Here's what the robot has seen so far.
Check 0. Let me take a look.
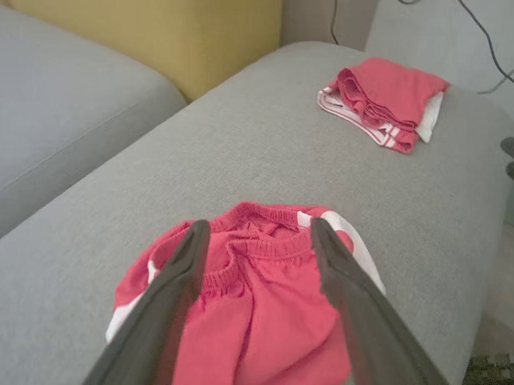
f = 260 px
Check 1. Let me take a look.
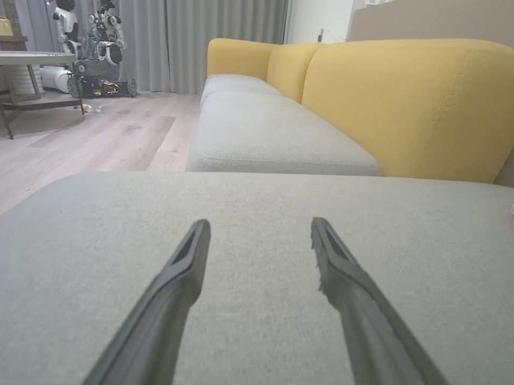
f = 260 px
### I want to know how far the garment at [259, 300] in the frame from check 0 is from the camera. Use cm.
In camera coordinates, the garment at [259, 300] in the frame from check 0 has a depth of 19.2 centimeters.

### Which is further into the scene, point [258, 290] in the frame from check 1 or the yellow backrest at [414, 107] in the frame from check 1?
As for point [258, 290] in the frame from check 1 and the yellow backrest at [414, 107] in the frame from check 1, the farther away is the yellow backrest at [414, 107] in the frame from check 1.

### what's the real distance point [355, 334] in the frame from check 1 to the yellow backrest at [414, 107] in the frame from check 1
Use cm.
Straight-line distance, point [355, 334] in the frame from check 1 to the yellow backrest at [414, 107] in the frame from check 1: 81.1 centimeters.

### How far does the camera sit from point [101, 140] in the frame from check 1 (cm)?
Point [101, 140] in the frame from check 1 is at a depth of 168.5 centimeters.

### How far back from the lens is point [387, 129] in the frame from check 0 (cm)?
In camera coordinates, point [387, 129] in the frame from check 0 has a depth of 38.1 centimeters.

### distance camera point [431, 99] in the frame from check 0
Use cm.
In camera coordinates, point [431, 99] in the frame from check 0 has a depth of 42.7 centimeters.

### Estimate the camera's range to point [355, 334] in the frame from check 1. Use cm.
The distance between the lens and point [355, 334] in the frame from check 1 is 6.7 centimeters.

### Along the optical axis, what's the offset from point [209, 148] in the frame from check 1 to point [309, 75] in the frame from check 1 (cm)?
The difference in camera distance, point [309, 75] in the frame from check 1 minus point [209, 148] in the frame from check 1, is 82.9 centimeters.

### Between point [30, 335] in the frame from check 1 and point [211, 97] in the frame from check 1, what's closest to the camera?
Of point [30, 335] in the frame from check 1 and point [211, 97] in the frame from check 1, nearest the camera position is point [30, 335] in the frame from check 1.

